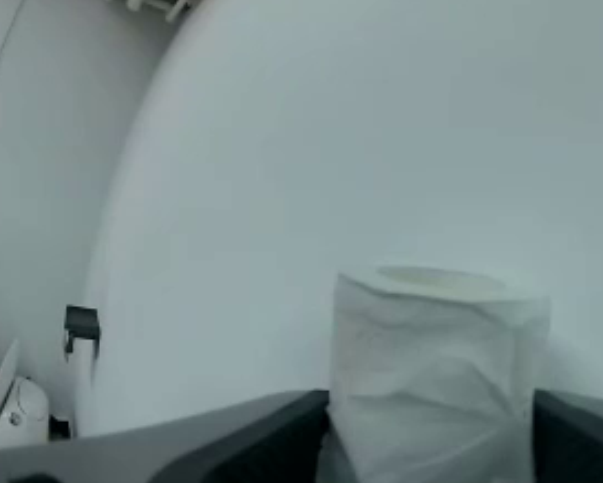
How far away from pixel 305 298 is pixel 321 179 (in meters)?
0.081

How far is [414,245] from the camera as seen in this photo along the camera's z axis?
0.154 m

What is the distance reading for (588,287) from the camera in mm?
85

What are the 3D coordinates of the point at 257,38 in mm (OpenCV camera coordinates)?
(-81, -296, 469)

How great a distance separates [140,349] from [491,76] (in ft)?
1.916

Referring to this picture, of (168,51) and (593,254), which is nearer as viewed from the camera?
(593,254)

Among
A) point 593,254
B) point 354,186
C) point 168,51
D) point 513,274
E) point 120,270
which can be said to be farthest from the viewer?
point 168,51

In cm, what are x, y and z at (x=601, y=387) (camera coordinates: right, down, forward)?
(9.4, 5.2, 7.5)

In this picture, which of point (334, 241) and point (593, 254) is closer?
point (593, 254)

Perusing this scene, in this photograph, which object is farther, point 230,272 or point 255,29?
point 255,29

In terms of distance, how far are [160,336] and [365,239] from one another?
14.55 inches

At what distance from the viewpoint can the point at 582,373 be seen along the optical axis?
0.081 meters

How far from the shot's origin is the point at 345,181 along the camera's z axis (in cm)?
20.9

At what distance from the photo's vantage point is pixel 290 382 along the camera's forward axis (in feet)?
0.689

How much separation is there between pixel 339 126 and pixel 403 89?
57mm

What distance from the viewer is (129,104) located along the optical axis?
1.928 metres

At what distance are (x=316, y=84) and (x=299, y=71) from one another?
50mm

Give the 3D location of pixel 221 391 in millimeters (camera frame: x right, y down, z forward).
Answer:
(-72, 124, 283)

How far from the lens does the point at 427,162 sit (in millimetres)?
159

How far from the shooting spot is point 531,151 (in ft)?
0.372

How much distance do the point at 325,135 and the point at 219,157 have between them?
211 mm

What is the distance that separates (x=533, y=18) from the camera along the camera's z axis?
0.123m

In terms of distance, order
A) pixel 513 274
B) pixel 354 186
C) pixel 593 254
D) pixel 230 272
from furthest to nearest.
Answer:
pixel 230 272 → pixel 354 186 → pixel 513 274 → pixel 593 254
